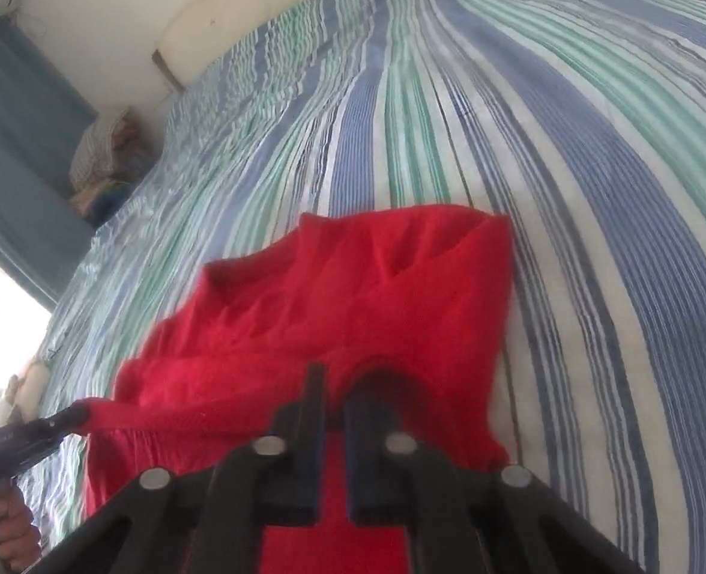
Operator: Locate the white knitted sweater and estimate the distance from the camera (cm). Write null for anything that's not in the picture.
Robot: null
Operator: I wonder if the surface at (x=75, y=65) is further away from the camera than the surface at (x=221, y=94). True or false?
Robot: True.
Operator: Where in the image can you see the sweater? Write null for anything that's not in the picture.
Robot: (x=357, y=297)
